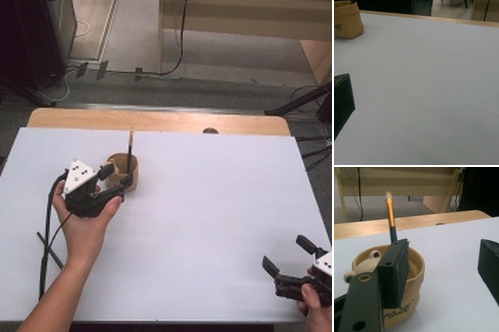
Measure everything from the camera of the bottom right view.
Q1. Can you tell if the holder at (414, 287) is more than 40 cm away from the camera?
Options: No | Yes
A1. No

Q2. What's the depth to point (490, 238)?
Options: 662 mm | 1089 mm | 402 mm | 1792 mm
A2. 402 mm

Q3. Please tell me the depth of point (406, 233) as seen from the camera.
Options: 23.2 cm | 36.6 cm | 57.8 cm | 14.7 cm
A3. 36.6 cm

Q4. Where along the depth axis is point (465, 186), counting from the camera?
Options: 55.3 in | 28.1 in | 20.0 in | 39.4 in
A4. 55.3 in

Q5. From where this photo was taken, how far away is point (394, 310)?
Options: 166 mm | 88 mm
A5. 166 mm

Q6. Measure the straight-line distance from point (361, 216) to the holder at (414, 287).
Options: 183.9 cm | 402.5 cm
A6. 183.9 cm

